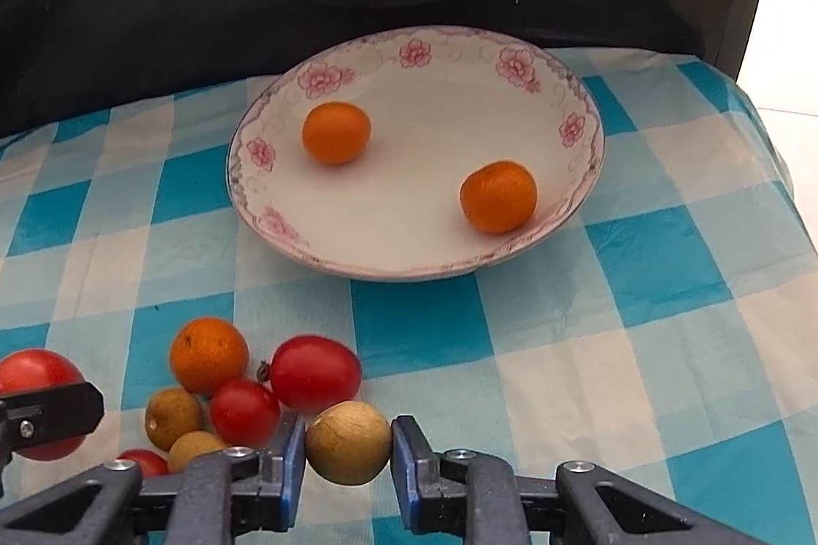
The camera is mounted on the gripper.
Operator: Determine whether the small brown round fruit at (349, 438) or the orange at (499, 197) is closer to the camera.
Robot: The small brown round fruit
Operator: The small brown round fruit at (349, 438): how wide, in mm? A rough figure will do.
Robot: Around 22 mm
